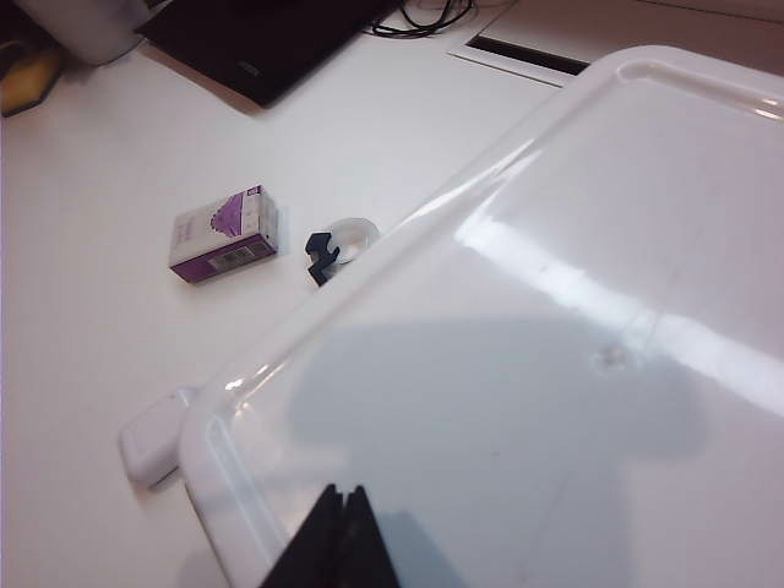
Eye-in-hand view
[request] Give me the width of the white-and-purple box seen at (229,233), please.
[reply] Roughly 51 millimeters.
